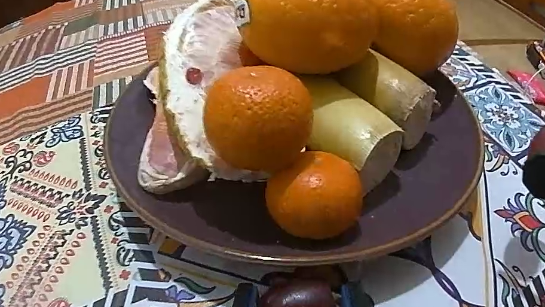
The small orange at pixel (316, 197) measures 0.033 m across.
